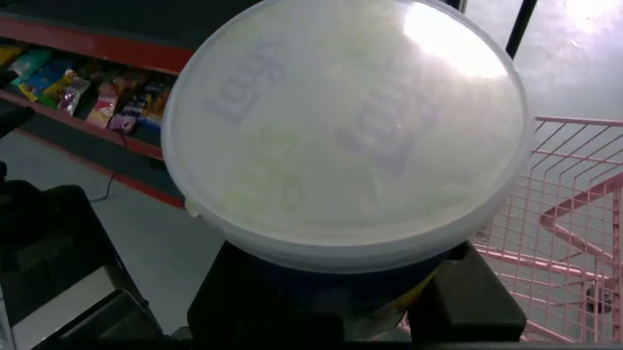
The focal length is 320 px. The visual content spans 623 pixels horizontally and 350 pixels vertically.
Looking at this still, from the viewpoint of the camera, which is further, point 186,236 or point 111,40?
point 186,236

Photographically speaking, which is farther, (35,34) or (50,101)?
(50,101)

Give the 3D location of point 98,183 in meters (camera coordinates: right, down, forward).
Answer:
(-1.051, 0.040, 1.595)

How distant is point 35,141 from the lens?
6.066 ft

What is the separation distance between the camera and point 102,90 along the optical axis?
1096 mm

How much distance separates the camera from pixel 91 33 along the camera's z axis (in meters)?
0.540

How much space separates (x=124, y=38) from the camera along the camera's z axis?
0.503 m

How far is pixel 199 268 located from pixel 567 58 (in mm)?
1857

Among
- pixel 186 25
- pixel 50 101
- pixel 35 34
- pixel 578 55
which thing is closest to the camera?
pixel 186 25

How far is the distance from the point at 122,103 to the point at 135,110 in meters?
0.088

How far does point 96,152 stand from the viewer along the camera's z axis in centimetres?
158.6

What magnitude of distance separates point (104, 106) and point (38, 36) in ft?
1.573

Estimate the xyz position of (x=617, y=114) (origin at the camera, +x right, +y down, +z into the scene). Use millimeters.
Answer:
(1254, -249, 1286)

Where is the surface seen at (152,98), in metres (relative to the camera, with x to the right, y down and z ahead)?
(-0.513, -0.252, 1.046)

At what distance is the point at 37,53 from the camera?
53.53 inches

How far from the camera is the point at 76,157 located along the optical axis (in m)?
1.640

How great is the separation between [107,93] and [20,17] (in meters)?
0.472

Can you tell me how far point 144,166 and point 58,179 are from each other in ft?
1.996

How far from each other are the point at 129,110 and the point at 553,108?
1.662 metres

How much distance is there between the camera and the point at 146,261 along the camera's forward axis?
4.361ft

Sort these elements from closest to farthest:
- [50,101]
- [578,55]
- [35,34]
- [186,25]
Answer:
1. [186,25]
2. [35,34]
3. [50,101]
4. [578,55]

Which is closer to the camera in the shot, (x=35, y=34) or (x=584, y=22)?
(x=35, y=34)

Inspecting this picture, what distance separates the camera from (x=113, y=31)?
20.27 inches
